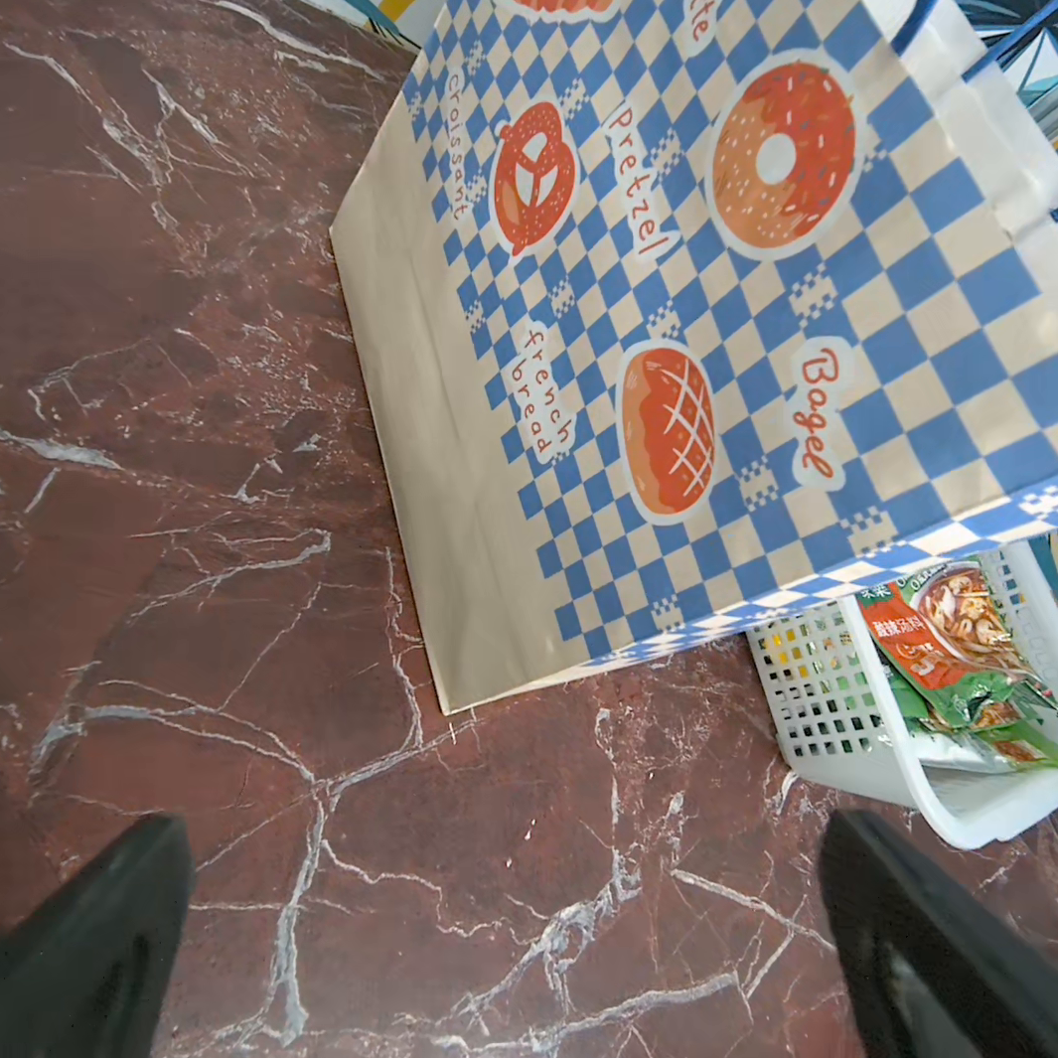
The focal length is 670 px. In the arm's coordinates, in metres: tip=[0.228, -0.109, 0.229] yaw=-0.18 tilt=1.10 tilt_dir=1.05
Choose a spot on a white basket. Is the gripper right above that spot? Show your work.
White basket: at (820, 668)
Spot straight below the gripper: (190, 867)
Error right in the image ≈ 0.319 m
Error up in the image ≈ 0.097 m
Image right, in the arm's axes = (cos(yaw), sin(yaw)) = (cos(-0.18), sin(-0.18)) = (0.984, -0.179)
Image up, in the arm's axes = (-sin(yaw), cos(yaw)) = (0.179, 0.984)
Move = error right * image right + error up * image up = 0.319 * (0.984, -0.179) + 0.097 * (0.179, 0.984) = (0.331, 0.038) m
New position = tip + move = (0.228, -0.109) + (0.331, 0.038) = (0.559, -0.071) m
Distance to move = sqrt(0.331^2 + 0.038^2) = 0.333 m
Lined up (within 0.02 m)? 0.333 >= 0.02, so no
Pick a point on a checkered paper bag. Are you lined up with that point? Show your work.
Checkered paper bag: at (754, 357)
Spot straight below the gripper: (190, 867)
Error right in the image ≈ 0.083 m
Error up in the image ≈ 0.115 m
Image right, in the arm's axes = (cos(yaw), sin(yaw)) = (cos(-0.18), sin(-0.18)) = (0.984, -0.179)
Image up, in the arm's axes = (-sin(yaw), cos(yaw)) = (0.179, 0.984)
Move = error right * image right + error up * image up = 0.083 * (0.984, -0.179) + 0.115 * (0.179, 0.984) = (0.102, 0.098) m
New position = tip + move = (0.228, -0.109) + (0.102, 0.098) = (0.330, -0.011) m
Distance to move = sqrt(0.102^2 + 0.098^2) = 0.141 m
Lined up (within 0.02 m)? 0.141 >= 0.02, so no
